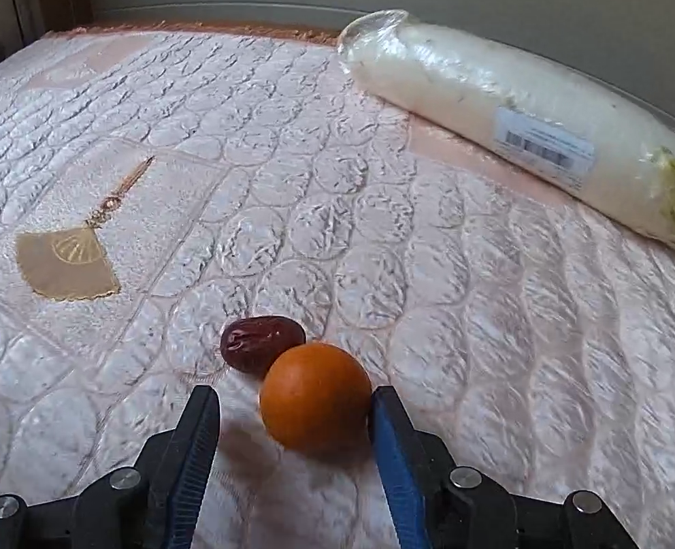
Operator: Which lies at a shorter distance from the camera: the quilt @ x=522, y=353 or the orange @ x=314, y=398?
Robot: orange
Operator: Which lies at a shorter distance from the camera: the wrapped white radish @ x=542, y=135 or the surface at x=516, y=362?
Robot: surface at x=516, y=362
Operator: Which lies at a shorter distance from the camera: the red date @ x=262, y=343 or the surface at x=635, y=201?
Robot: red date @ x=262, y=343
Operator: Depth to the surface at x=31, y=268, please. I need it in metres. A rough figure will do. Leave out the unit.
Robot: 0.16
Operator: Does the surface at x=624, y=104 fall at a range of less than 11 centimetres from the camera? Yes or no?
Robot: No.
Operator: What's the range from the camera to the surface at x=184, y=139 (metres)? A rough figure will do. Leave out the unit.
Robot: 0.24
